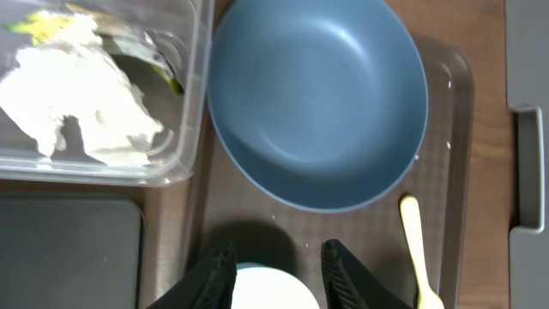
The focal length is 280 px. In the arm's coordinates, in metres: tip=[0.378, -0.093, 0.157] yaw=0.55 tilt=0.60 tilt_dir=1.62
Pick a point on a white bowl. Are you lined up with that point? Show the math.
White bowl: at (270, 289)
Where the gripper would land if it went straight down: (218, 202)
Offset right in the picture: about 0.037 m
Offset up in the picture: about -0.064 m
Picture right, in the arm's axes = (cos(yaw), sin(yaw)) = (cos(0.55), sin(0.55)) = (0.853, 0.523)
Picture up, in the arm's axes = (-sin(yaw), cos(yaw)) = (-0.523, 0.853)
Move = offset right * picture right + offset up * picture up = 0.037 * (0.853, 0.523) + (-0.064) * (-0.523, 0.853) = (0.065, -0.035) m
Goal = tip + move = (0.378, -0.093) + (0.065, -0.035) = (0.443, -0.128) m
Distance to move = sqrt(0.065^2 + (-0.035)^2) = 0.074 m
Lined up (within 0.02 m)? 0.074 >= 0.02, so no
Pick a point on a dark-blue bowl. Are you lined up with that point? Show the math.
Dark-blue bowl: at (317, 99)
Where the gripper would land if it went straight down: (218, 202)
Offset right in the picture: about 0.095 m
Offset up in the picture: about 0.102 m
Picture right, in the arm's axes = (cos(yaw), sin(yaw)) = (cos(0.55), sin(0.55)) = (0.853, 0.523)
Picture up, in the arm's axes = (-sin(yaw), cos(yaw)) = (-0.523, 0.853)
Move = offset right * picture right + offset up * picture up = 0.095 * (0.853, 0.523) + 0.102 * (-0.523, 0.853) = (0.028, 0.137) m
Goal = tip + move = (0.378, -0.093) + (0.028, 0.137) = (0.406, 0.044) m
Distance to move = sqrt(0.028^2 + 0.137^2) = 0.140 m
Lined up (within 0.02 m)? 0.140 >= 0.02, so no
